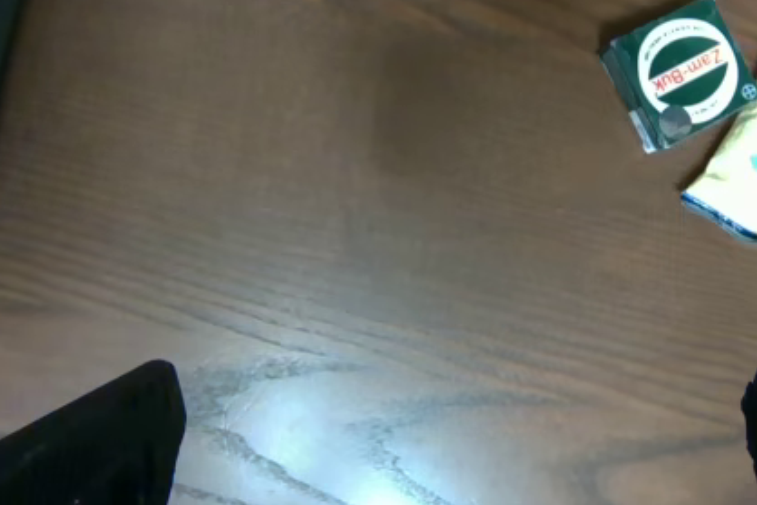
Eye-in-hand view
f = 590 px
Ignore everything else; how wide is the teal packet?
66 mm
